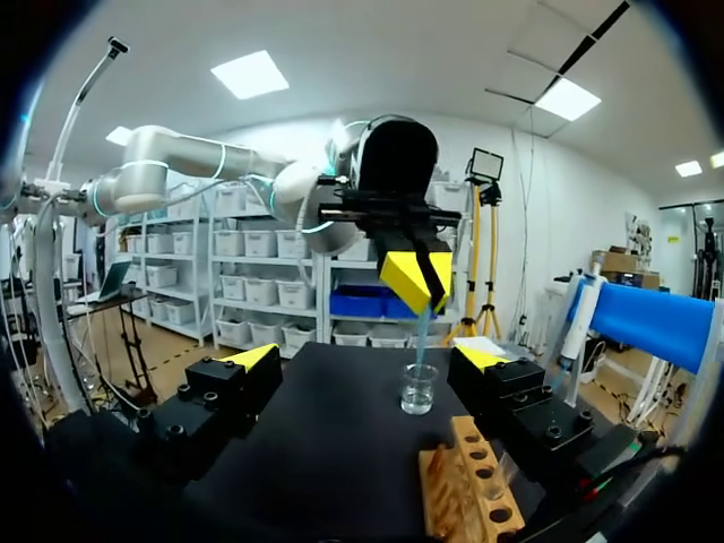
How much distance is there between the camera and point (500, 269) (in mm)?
2251

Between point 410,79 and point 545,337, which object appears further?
point 545,337

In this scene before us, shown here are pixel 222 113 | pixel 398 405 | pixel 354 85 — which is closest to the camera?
pixel 398 405

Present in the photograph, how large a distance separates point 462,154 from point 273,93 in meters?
2.105

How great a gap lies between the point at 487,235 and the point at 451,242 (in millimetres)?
755

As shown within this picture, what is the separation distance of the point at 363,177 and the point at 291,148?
2.639 metres

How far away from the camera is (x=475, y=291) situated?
2241mm

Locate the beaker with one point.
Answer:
(417, 388)

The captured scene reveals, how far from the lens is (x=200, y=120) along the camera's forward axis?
203.9 centimetres

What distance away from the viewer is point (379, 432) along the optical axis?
0.325m

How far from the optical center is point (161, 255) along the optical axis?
6.618 ft

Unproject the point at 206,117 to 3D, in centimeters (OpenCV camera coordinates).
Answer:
(-195.9, -179.2, 200.4)

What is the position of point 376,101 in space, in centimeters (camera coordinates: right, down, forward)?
(9.7, -172.5, 211.2)

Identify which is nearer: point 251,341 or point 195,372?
point 195,372

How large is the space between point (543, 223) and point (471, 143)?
49.20 inches

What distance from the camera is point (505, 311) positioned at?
89.03 inches

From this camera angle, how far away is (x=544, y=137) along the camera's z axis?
2130mm

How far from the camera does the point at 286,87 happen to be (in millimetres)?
1743
